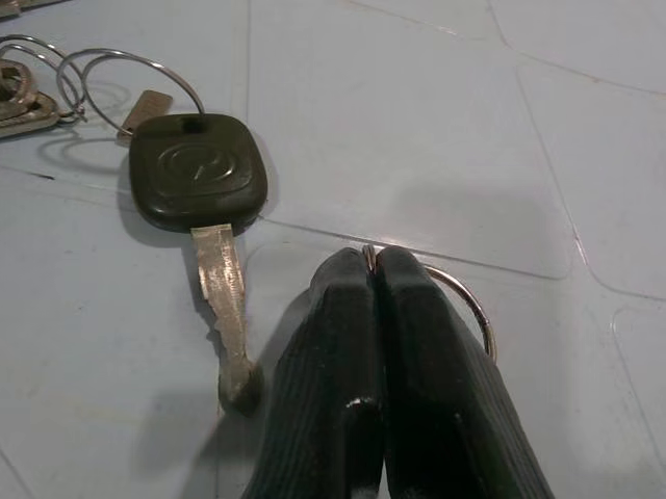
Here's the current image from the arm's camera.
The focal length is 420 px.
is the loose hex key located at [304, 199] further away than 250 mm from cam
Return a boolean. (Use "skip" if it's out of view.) skip
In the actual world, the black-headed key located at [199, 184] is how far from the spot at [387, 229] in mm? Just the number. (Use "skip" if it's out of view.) 53
